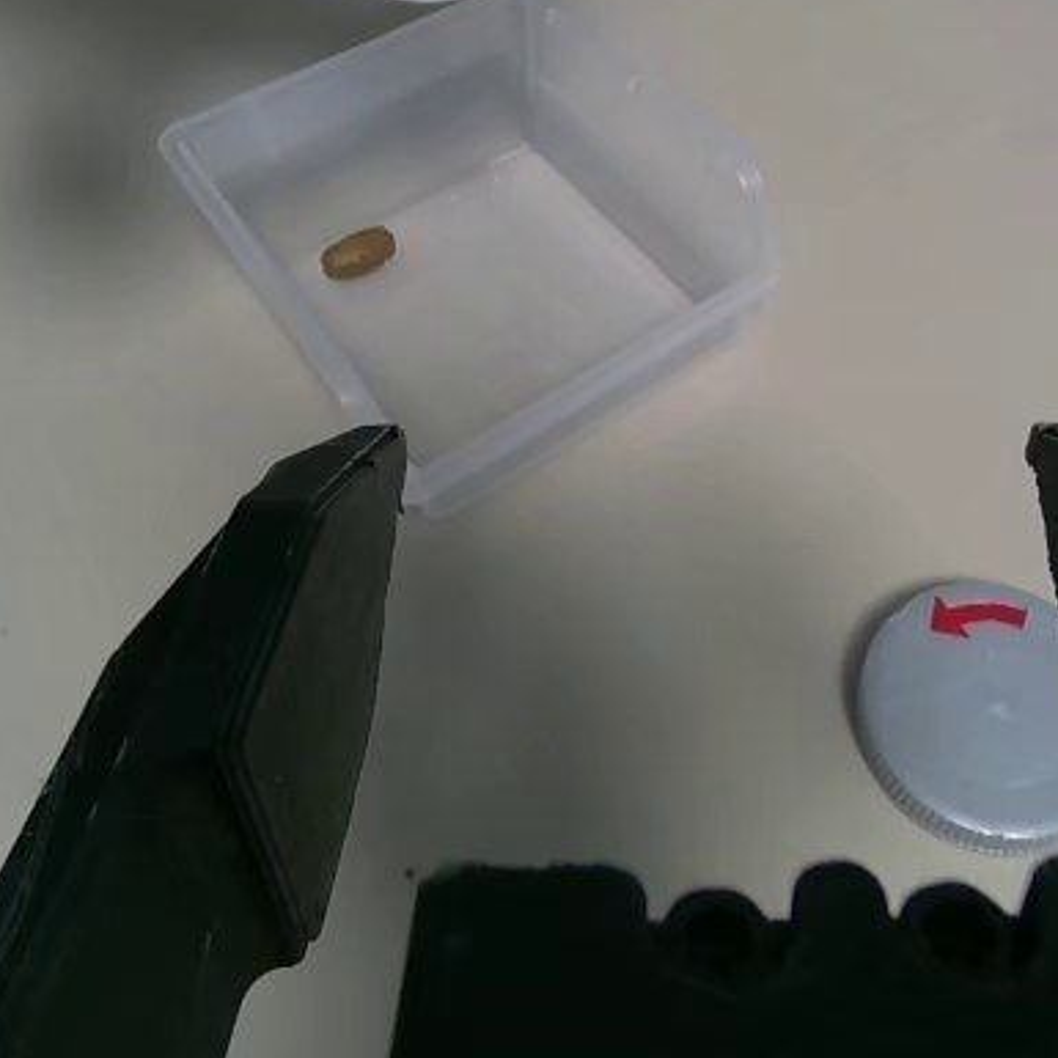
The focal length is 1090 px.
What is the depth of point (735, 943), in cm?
6.3
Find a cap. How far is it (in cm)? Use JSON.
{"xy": [968, 715], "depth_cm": 20.4}
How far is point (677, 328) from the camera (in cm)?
25.4
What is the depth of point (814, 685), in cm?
21.6
